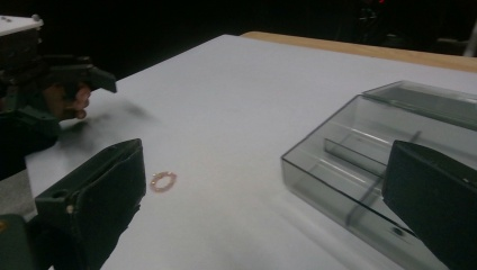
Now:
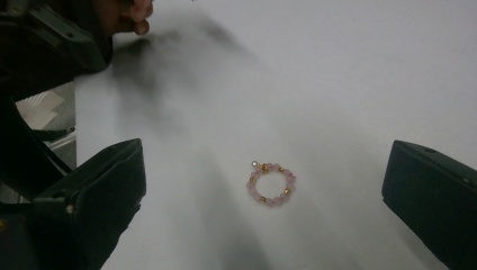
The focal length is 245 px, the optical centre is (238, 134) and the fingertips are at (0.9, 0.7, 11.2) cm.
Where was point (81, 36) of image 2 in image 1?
[49, 117]
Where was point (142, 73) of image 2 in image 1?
[83, 142]
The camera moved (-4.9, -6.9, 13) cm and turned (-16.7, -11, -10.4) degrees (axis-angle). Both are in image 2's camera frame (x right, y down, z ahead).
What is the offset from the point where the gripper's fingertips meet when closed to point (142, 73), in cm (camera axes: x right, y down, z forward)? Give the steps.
In image 1: (83, 142)
Lens distortion: small
With the camera's turn undone = (83, 142) rotated by (16.7, 11, 10.4) degrees = (144, 49)
Disparity in y = 49 - 73 = -24 px
Pixels from centre = 49 - 134 = -85 px
Depth = (focal length × move down - pixels from centre × move ahead) / disparity = (245 × (-6.9) - (-85) × 13) / (-24) = (-1690.5 - (-1105)) / (-24) = -585.5 / (-24) = 24.4 cm
Right of the camera = (x - centre x) × depth / focal length = (142 - 238) × 24.4 / 245 = -9.6 cm
Down from the camera = (y - centre y) × depth / focal length = (73 - 134) × 24.4 / 245 = -6.1 cm
Offset = (right, down, depth) - fingertips = (-9.6, -6.1, 24.4) - (0.9, 0.7, 11.2) = (-10.5, -6.8, 13.2) cm
Would the fingertips close on that exact spot? no
